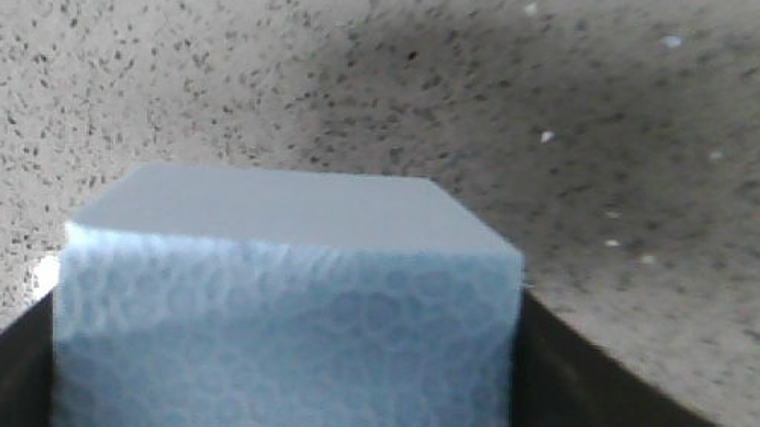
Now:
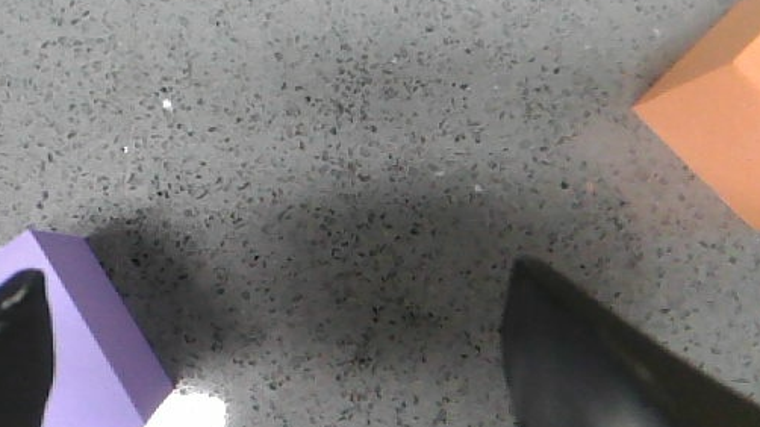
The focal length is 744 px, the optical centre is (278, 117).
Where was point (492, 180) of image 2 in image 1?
out of view
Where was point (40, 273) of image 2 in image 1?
moved
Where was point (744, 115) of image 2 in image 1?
out of view
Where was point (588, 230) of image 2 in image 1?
out of view
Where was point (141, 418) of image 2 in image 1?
out of view
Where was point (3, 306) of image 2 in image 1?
on the gripper
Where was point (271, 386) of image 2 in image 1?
out of view
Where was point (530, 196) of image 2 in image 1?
out of view
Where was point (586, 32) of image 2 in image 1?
out of view
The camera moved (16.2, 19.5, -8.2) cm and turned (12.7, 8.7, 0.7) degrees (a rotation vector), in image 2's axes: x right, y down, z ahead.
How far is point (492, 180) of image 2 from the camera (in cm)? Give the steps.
In image 1: out of view, so can't triangulate
Estimated depth ~ 26.3 cm
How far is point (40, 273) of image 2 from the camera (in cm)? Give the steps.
In image 1: it moved, so can't triangulate
Estimated depth ~ 11.2 cm
